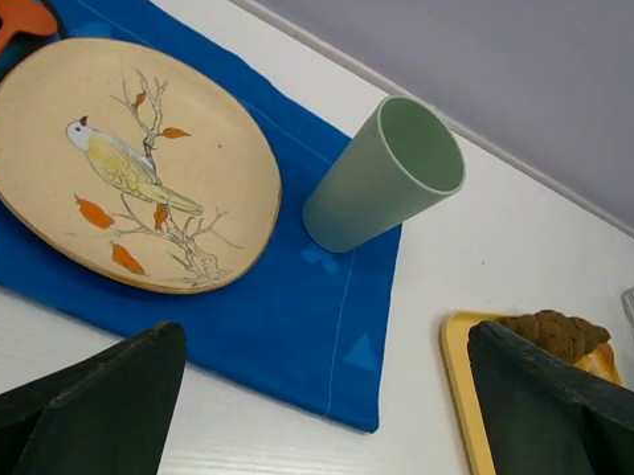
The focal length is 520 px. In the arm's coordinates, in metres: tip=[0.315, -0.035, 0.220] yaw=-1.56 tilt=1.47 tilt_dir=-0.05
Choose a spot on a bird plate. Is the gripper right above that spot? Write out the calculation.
Bird plate: at (130, 166)
Spot straight below the gripper: (133, 460)
Gap right in the image ≈ -0.046 m
Gap up in the image ≈ 0.191 m
Image right, in the arm's axes = (cos(yaw), sin(yaw)) = (cos(-1.56), sin(-1.56)) = (0.011, -1.000)
Image up, in the arm's axes = (-sin(yaw), cos(yaw)) = (1.000, 0.011)
Move = gap right · image right + gap up · image up = -0.046 · (0.011, -1.000) + 0.191 · (1.000, 0.011) = (0.190, 0.048) m
New position = tip + move = (0.315, -0.035) + (0.190, 0.048) = (0.505, 0.013) m
Distance to move = √(0.190² + 0.048²) = 0.196 m
Lined up (within 0.02 m)? 0.196 ≥ 0.02, so no
